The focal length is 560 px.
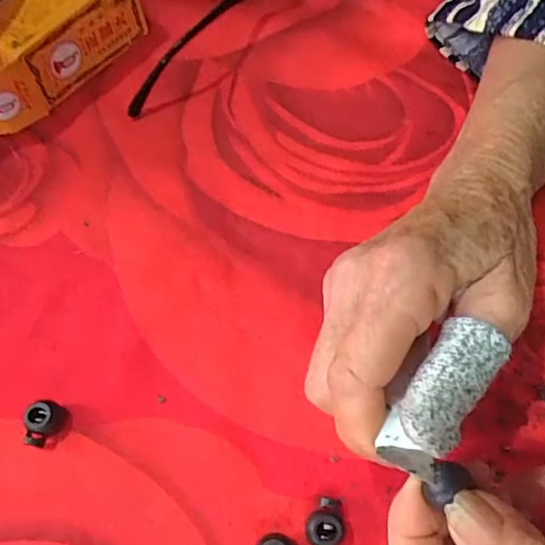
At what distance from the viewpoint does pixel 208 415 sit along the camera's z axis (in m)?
0.237

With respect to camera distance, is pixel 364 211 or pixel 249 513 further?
pixel 364 211

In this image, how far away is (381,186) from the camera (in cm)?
28.6

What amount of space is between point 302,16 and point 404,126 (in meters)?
0.094

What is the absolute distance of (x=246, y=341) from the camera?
0.251 meters

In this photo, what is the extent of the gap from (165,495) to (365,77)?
237 millimetres

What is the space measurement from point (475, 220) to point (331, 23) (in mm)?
187

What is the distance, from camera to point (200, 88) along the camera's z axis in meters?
0.321

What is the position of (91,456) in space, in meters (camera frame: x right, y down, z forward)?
(-0.076, 0.077, 0.231)

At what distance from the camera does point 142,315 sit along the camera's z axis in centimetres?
26.0

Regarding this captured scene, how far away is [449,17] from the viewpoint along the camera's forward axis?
29.7 cm

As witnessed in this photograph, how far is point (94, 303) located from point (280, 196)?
105 mm

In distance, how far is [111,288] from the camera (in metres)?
0.267

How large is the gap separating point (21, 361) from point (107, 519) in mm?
81

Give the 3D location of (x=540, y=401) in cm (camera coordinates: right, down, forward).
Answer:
(11.2, 5.4, 22.8)

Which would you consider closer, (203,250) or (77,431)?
(77,431)

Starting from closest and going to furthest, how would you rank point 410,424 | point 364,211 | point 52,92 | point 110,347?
point 410,424 < point 110,347 < point 364,211 < point 52,92

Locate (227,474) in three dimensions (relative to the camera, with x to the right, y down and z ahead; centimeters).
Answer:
(-1.9, 8.4, 22.6)

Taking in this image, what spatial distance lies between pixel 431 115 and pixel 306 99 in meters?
0.068

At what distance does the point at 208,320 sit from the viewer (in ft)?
0.843

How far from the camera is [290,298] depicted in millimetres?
259

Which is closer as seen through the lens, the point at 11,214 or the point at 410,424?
the point at 410,424

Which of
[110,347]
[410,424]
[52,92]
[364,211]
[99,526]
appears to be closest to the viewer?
[410,424]
